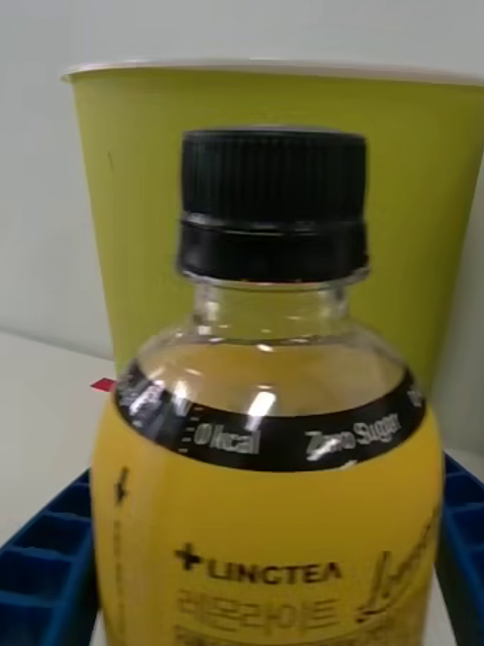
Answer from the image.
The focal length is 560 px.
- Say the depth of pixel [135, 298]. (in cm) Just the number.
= 24.1
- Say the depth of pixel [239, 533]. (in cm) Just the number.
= 8.8
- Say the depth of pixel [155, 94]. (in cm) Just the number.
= 19.0
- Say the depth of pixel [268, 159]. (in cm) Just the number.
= 9.1
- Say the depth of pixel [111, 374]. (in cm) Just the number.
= 49.3
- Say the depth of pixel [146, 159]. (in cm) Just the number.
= 20.4
